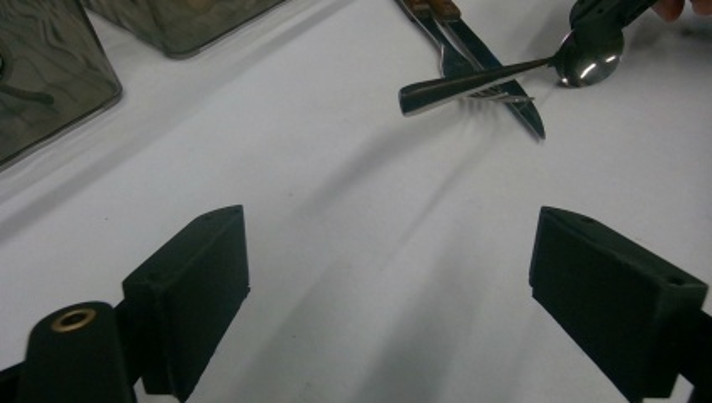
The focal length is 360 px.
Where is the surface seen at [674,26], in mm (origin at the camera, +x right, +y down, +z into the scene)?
(240, -131, 271)

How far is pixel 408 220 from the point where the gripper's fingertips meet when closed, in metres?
0.039

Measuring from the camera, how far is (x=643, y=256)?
0.219ft

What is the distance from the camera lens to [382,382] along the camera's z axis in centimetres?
11.4

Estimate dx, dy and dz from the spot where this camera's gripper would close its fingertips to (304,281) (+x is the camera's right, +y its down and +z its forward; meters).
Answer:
(-0.028, 0.022, 0.018)

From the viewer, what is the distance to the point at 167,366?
0.063 metres

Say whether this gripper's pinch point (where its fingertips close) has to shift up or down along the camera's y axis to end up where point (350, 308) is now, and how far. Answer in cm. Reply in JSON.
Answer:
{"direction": "down", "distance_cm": 3.1}

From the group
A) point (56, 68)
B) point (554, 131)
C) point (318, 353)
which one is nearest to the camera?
point (318, 353)

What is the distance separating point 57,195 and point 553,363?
192mm

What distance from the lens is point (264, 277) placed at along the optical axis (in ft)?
0.425

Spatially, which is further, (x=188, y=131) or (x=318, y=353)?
(x=188, y=131)

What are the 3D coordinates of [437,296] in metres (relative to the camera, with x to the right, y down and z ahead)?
(0.030, 0.035, 0.132)

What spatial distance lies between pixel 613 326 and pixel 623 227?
116 mm

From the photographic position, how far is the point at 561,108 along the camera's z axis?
202 millimetres

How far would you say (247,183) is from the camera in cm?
15.1

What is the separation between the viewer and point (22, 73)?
0.133 metres

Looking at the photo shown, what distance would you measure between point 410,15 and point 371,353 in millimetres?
212

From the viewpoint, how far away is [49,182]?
0.143 meters

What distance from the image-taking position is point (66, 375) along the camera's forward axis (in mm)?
47

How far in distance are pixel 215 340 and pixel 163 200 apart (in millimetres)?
86

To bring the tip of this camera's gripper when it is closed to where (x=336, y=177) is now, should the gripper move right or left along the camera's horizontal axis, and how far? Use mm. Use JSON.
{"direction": "left", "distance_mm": 18}

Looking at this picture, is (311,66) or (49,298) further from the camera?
(311,66)

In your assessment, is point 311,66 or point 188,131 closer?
point 188,131

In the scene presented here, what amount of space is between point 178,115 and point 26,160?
0.201 feet

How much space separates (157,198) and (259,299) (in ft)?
0.198

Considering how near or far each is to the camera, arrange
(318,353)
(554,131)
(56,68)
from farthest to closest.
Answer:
(554,131)
(56,68)
(318,353)

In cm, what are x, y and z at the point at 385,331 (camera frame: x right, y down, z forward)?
(1.1, 4.5, 12.3)
